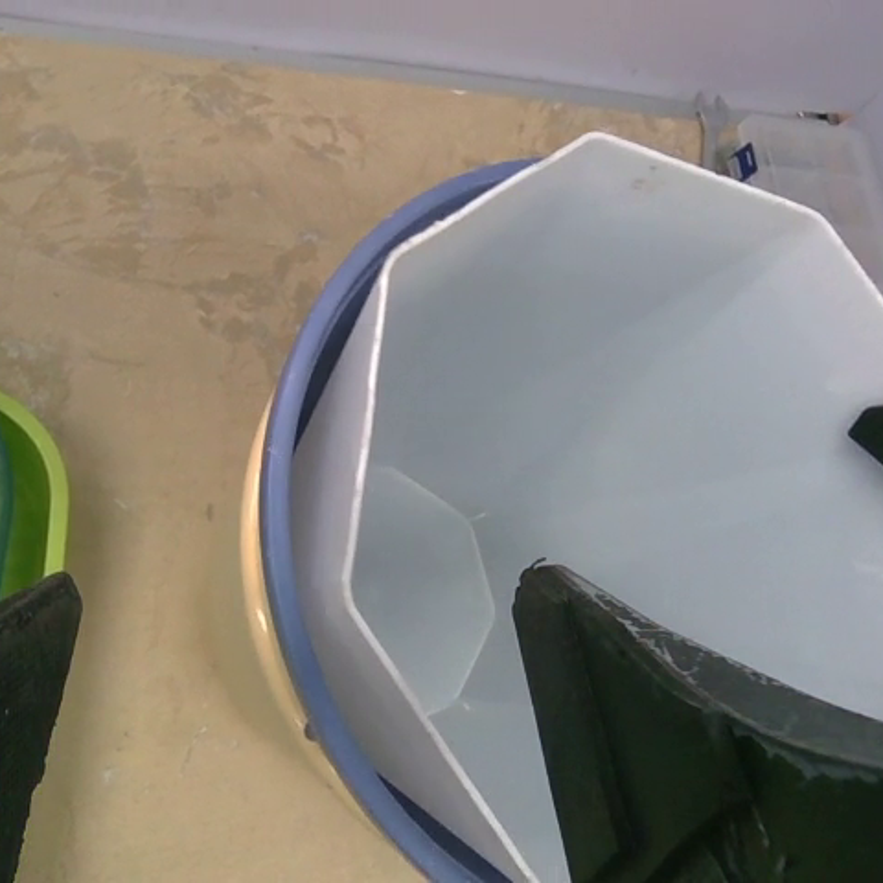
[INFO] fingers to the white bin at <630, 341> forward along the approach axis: 17.2 centimeters
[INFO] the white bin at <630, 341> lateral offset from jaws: 12.3 centimeters to the right
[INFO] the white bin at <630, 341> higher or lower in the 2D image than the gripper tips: higher
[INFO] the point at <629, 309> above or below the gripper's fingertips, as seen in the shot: above
